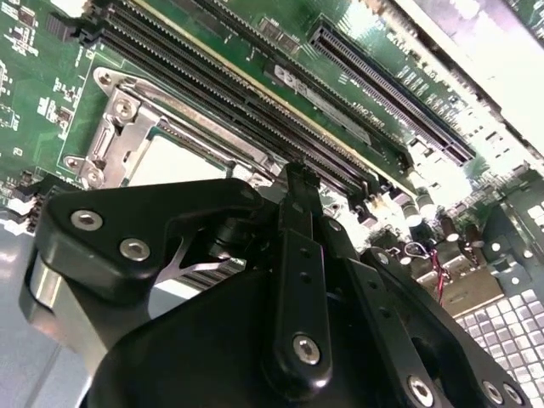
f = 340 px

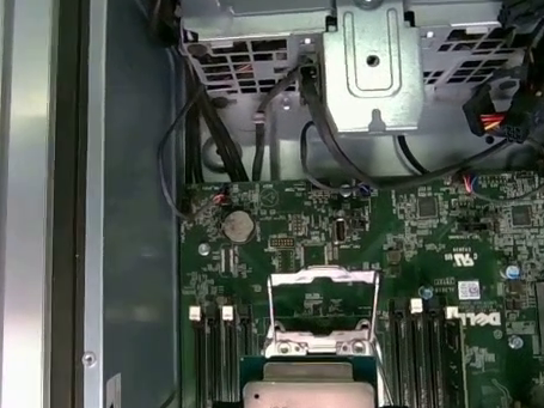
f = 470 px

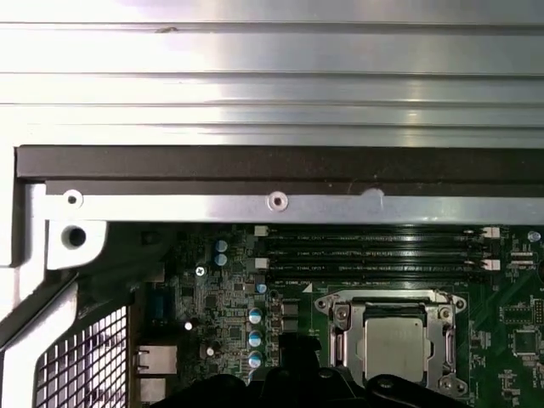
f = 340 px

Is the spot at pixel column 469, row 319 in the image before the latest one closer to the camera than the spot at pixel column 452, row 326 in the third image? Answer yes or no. No.
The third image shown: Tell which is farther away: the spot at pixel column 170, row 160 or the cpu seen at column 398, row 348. cpu seen at column 398, row 348
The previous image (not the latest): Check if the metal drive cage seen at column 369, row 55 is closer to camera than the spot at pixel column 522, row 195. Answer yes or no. Yes.
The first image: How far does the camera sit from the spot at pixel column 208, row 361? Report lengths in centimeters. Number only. 6.1
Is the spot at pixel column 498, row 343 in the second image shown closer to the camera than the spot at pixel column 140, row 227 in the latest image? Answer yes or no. No.
